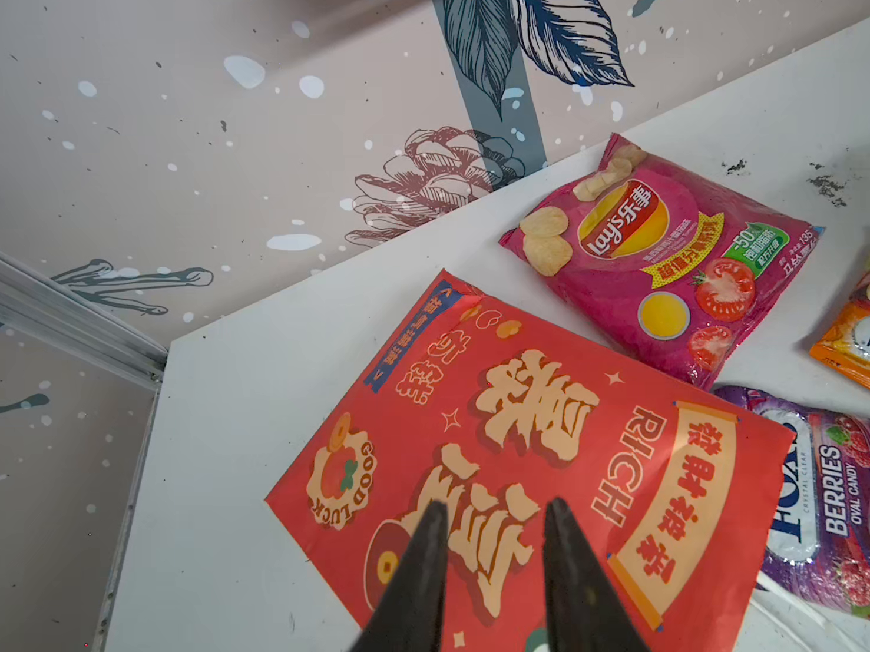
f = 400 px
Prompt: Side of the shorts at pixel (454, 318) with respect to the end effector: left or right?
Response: No shorts in view, so I can't say.

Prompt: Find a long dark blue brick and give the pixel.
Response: No long dark blue brick in view, so I can't say.

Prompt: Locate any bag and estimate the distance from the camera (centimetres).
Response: (541, 434), 23 cm

